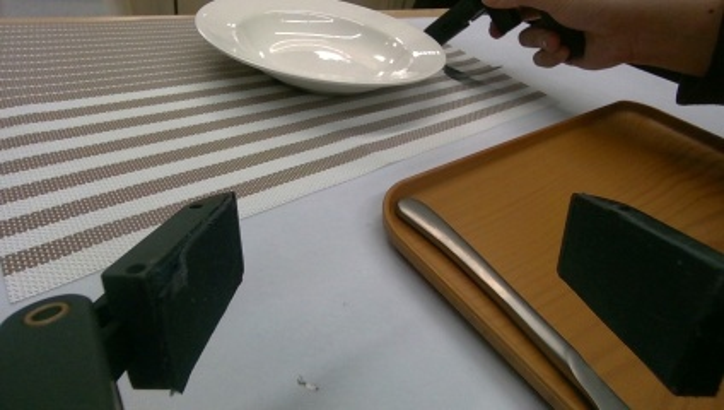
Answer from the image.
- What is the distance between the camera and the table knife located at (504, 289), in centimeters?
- Around 17.1 centimeters.
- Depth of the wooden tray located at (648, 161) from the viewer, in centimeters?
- The wooden tray located at (648, 161) sits about 31.3 centimeters away.
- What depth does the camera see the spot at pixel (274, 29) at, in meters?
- It's 0.355 meters away.
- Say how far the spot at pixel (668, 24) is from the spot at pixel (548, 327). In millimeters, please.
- Around 271 millimeters.
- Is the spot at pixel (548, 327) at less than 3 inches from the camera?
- No.
